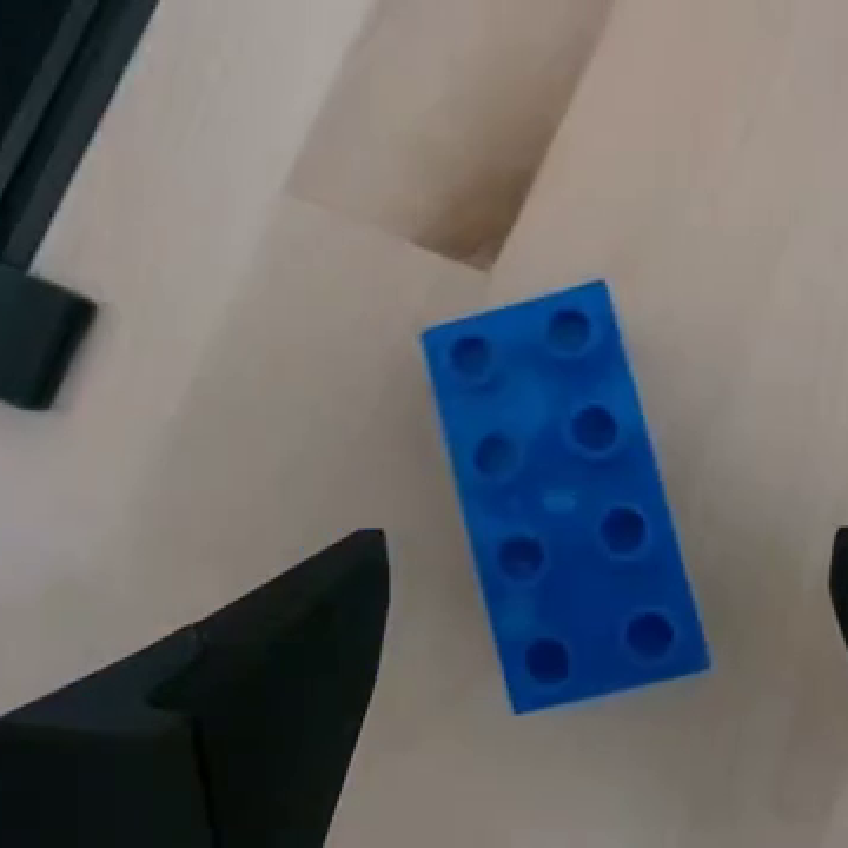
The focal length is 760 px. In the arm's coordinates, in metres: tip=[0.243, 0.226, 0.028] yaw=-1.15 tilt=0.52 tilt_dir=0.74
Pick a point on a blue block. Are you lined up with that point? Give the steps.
Blue block: pixel (585, 587)
Where the gripper would land: (614, 556)
Offset right in the image ≈ -0.004 m
Offset up in the image ≈ -0.005 m
Image right, in the arm's axes = (cos(yaw), sin(yaw)) = (cos(-1.15), sin(-1.15)) = (0.408, -0.913)
Image up, in the arm's axes = (-sin(yaw), cos(yaw)) = (0.913, 0.408)
Move = offset right × image right + offset up × image up = -0.004 × (0.408, -0.913) + (-0.005) × (0.913, 0.408) = (-0.006, 0.002) m
New position = tip + move = (0.243, 0.226) + (-0.006, 0.002) = (0.237, 0.228) m
Distance to move = √((-0.006)² + 0.002²) = 0.006 m
Lined up (within 0.02 m)? 0.006 < 0.02, so yes
